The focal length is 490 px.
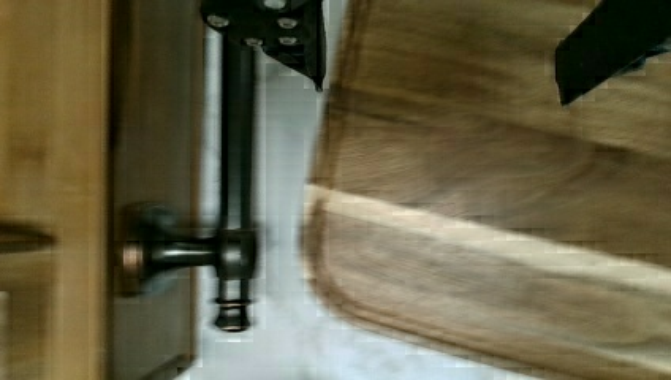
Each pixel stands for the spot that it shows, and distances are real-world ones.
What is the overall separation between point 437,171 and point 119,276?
0.203m

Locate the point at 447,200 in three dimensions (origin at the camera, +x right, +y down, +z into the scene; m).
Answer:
(0.070, 0.010, 0.329)

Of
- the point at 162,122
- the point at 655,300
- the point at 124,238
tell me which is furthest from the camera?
the point at 655,300

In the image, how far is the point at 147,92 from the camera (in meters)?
0.275

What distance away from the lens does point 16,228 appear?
9.22 inches

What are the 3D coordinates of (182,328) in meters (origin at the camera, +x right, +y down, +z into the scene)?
(-0.106, 0.095, 0.325)

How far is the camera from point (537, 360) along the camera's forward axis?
1.057ft

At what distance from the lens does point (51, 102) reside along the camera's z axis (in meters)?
0.236

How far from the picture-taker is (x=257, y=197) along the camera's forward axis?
35.1 cm

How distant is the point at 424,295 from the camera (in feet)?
1.076

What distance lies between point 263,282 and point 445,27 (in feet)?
0.718

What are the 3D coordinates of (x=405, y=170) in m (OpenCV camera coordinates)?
(0.043, -0.010, 0.333)

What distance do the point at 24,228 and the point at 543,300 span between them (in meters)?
0.302

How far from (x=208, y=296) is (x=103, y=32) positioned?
192 mm

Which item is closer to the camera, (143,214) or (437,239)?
(143,214)

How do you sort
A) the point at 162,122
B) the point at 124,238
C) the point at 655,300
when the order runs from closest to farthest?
the point at 124,238
the point at 162,122
the point at 655,300

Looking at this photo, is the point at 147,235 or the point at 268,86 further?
the point at 268,86

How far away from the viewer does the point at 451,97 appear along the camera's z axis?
0.333 metres

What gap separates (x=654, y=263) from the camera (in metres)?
0.316

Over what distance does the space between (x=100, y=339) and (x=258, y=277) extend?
0.432ft

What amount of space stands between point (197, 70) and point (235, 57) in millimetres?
82

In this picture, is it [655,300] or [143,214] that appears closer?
[143,214]

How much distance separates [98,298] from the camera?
0.754ft
